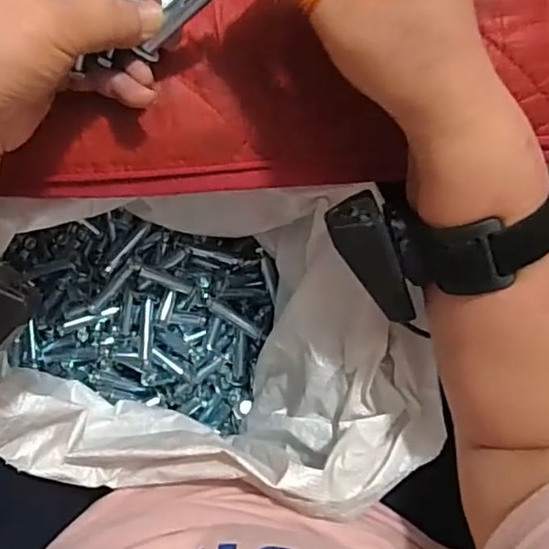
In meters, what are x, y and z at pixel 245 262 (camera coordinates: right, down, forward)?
(-0.028, -0.011, 0.509)

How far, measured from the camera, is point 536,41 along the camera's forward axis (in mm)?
325

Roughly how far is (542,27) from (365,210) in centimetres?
14.2

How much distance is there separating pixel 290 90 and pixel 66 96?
11.9 cm

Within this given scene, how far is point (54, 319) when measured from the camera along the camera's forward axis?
1.693ft

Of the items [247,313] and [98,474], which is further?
[247,313]

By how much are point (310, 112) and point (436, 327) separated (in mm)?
134

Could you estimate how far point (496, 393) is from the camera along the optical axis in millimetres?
306

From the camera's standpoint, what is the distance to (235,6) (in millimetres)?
305

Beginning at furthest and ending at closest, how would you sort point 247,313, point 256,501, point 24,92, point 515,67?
1. point 247,313
2. point 256,501
3. point 515,67
4. point 24,92

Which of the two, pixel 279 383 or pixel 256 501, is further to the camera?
pixel 279 383

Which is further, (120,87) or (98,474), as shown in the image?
(98,474)

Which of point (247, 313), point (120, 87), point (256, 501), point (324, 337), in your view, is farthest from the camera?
point (247, 313)

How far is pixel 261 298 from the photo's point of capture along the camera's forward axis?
526 mm

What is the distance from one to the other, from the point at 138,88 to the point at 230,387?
31.0 cm

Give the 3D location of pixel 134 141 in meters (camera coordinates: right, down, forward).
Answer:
(-0.078, -0.073, 0.310)

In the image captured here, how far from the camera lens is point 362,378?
40.8cm

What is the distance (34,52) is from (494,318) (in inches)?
9.34

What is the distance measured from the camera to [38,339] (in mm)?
502

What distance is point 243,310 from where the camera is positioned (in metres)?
0.525

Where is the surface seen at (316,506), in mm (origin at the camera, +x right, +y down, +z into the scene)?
(22, 135, 352)

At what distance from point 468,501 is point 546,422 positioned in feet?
0.228

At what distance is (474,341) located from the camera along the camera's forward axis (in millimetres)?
300
